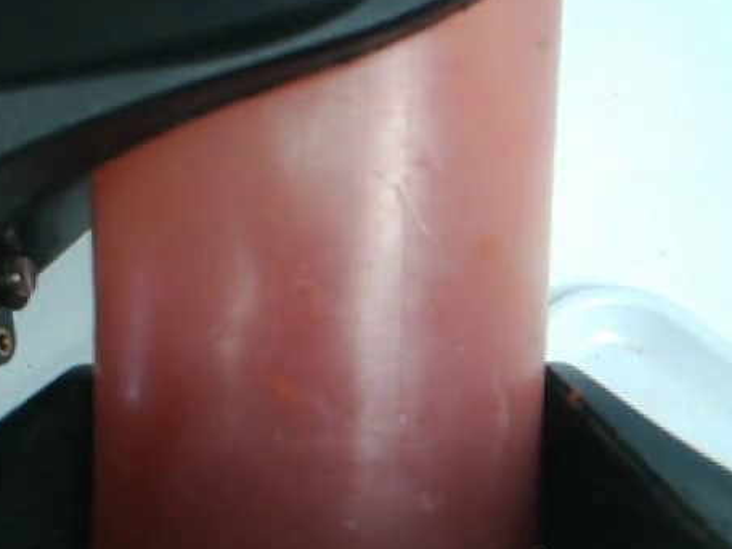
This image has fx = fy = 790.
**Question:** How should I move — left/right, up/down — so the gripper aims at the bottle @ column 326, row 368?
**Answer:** 0.000 meters to the right and 0.030 meters up.

